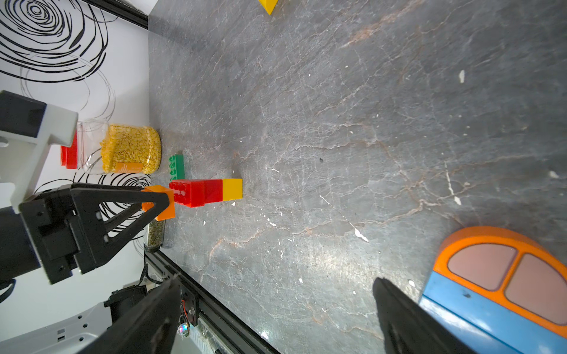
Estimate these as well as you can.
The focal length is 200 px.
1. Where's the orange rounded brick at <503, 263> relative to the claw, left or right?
Right
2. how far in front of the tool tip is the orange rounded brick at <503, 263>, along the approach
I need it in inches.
0.9 inches
